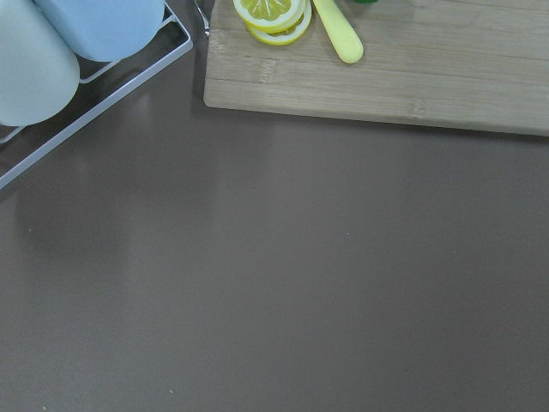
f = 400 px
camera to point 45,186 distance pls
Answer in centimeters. approx. 35.0 centimeters
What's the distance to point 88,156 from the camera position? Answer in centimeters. approx. 35.2 centimeters
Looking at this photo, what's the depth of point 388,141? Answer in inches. approx. 14.1 inches
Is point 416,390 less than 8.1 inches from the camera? no
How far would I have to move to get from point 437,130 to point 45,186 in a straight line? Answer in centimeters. approx. 35.2 centimeters
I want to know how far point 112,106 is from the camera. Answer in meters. approx. 0.355 meters
